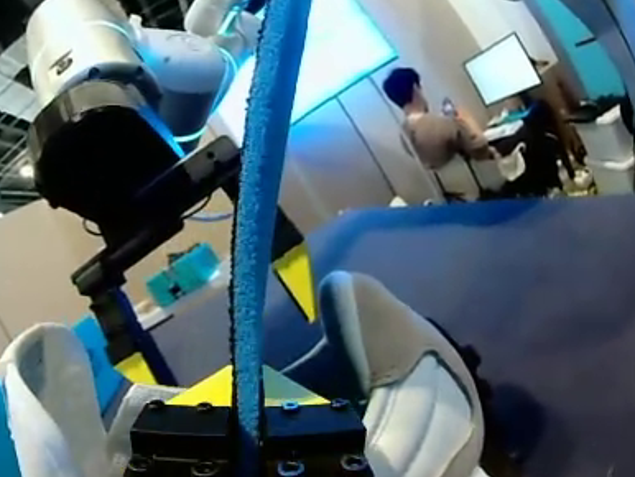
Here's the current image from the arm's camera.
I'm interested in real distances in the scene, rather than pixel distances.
Between the spot at <163, 143> and the spot at <444, 86>, the distance is 8 ft.
